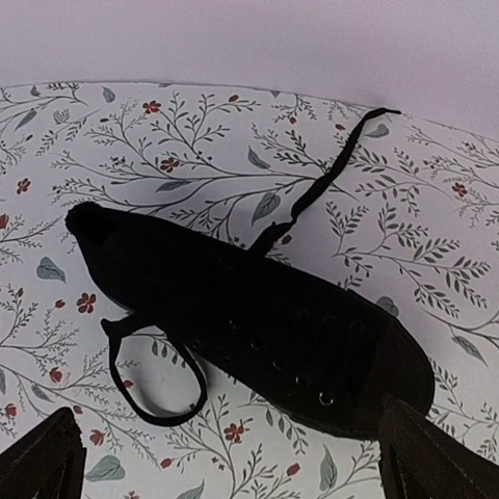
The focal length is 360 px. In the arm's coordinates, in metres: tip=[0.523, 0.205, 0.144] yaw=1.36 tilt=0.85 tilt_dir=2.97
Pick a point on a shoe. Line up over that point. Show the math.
Shoe: at (299, 338)
Where the gripper would land: (240, 407)
Offset right in the image ~ 0.036 m
Offset up in the image ~ 0.039 m
Image right, in the arm's axes = (cos(yaw), sin(yaw)) = (cos(1.36), sin(1.36)) = (0.209, 0.978)
Image up, in the arm's axes = (-sin(yaw), cos(yaw)) = (-0.978, 0.209)
Move = offset right * image right + offset up * image up = 0.036 * (0.209, 0.978) + 0.039 * (-0.978, 0.209) = (-0.031, 0.043) m
Target = tip + move = (0.523, 0.205) + (-0.031, 0.043) = (0.492, 0.248) m
Distance to move = sqrt((-0.031)**2 + 0.043**2) = 0.053 m
Lined up before moving (within 0.02 m)? 0.053 >= 0.02, so no
